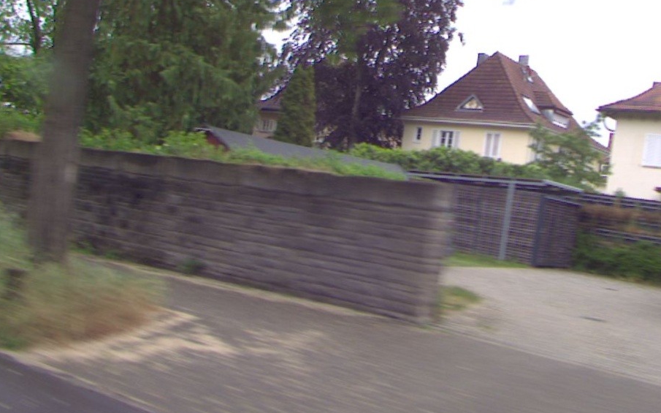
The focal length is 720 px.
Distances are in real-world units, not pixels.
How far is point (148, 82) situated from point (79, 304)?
1944cm

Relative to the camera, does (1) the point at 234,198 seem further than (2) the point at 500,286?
No

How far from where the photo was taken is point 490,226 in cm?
2194

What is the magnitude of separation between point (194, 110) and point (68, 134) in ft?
64.8

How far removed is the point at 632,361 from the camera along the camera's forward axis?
809 centimetres

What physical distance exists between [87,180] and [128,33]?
14.3m

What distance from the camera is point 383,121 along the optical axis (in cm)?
4953

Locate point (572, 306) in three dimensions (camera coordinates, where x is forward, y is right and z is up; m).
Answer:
(12.86, 4.44, -1.77)

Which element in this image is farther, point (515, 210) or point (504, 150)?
point (504, 150)

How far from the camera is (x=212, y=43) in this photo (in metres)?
28.3

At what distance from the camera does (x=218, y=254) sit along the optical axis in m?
10.5

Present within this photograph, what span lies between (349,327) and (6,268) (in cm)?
346

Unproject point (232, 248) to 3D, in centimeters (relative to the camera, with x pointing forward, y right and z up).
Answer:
(1043, -137, -58)

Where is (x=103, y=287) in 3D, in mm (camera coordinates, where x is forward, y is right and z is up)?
(7264, -2197, -763)

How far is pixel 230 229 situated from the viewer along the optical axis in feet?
34.4

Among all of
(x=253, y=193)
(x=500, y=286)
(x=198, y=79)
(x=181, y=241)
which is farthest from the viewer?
(x=198, y=79)

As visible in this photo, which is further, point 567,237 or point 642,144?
point 642,144

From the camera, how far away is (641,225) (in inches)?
870

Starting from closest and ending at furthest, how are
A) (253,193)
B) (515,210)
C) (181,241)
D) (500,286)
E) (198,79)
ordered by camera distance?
(253,193), (181,241), (500,286), (515,210), (198,79)

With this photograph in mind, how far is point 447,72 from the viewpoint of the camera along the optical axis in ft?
165

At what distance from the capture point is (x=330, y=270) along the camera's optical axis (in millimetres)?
9417

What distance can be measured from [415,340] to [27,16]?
27280 mm

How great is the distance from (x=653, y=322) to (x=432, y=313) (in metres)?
5.58
